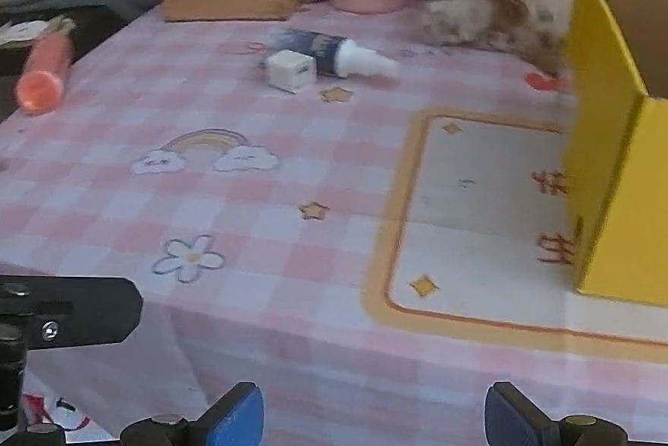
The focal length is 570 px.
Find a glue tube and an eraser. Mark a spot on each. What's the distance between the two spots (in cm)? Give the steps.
Glue tube: pixel (336, 54), depth ~ 42.9 cm
Eraser: pixel (289, 72), depth ~ 42.1 cm
Difference across the image ~ 3.9 cm
Depth difference = 42.9 - 42.1 = 0.8 cm
Straight-line distance = sqrt(difference across the image**2 + depth difference**2) = sqrt(3.9**2 + 0.8**2) = 4.0 cm
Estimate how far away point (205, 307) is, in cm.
27.6
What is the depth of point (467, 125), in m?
0.399
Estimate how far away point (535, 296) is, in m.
0.281
